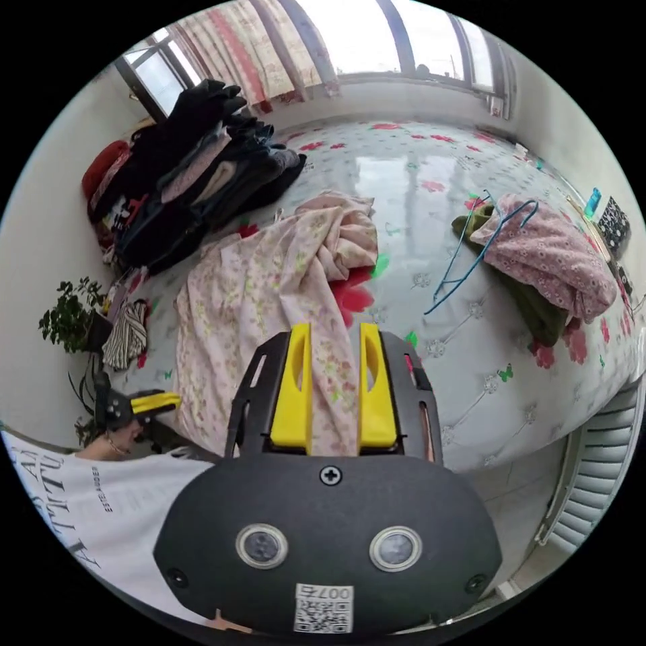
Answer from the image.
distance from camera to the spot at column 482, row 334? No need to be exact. 10 inches
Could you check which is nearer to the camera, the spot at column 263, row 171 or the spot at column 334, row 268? the spot at column 334, row 268
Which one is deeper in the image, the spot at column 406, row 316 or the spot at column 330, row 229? the spot at column 330, row 229
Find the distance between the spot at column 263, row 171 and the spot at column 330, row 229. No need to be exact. 13 inches
